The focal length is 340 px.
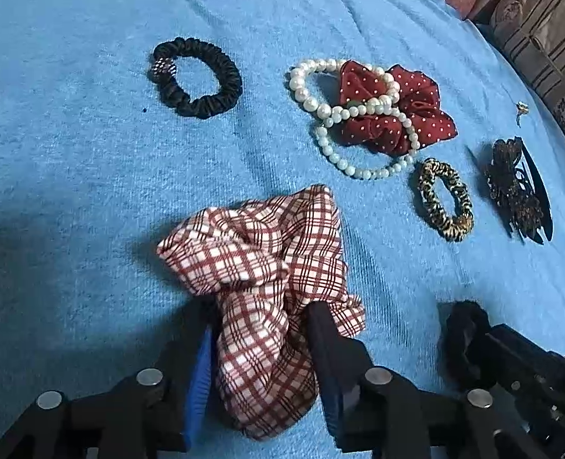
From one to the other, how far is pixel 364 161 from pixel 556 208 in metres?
0.31

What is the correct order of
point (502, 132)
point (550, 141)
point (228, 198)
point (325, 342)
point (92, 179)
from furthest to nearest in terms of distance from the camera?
point (550, 141) > point (502, 132) > point (228, 198) > point (92, 179) > point (325, 342)

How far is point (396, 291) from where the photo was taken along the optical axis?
0.543 ft

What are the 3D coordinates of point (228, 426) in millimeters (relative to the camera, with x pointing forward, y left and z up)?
(108, 19, -72)

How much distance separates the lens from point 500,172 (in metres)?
0.24

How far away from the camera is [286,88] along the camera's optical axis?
198 millimetres

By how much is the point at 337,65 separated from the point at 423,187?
10.4 cm

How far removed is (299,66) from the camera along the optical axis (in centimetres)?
20.6

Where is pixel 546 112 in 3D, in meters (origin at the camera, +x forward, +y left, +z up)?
(0.440, -0.470, 0.202)

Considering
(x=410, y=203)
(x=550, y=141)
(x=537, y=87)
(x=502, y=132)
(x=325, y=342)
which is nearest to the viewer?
(x=325, y=342)

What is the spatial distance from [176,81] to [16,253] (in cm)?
11.4

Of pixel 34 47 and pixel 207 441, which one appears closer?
pixel 207 441

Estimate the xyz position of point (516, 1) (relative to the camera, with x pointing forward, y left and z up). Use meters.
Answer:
(0.433, -0.465, 0.438)

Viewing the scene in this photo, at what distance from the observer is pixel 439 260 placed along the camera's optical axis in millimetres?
190

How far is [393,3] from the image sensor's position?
1.186 ft

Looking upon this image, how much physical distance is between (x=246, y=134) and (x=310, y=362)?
116 mm

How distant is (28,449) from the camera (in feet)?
0.15

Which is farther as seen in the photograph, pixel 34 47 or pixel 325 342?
pixel 34 47

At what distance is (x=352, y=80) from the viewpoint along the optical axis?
200 mm

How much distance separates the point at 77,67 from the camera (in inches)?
5.66

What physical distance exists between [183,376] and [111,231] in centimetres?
7.1

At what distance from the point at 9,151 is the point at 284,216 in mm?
126

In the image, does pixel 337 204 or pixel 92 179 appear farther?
pixel 337 204
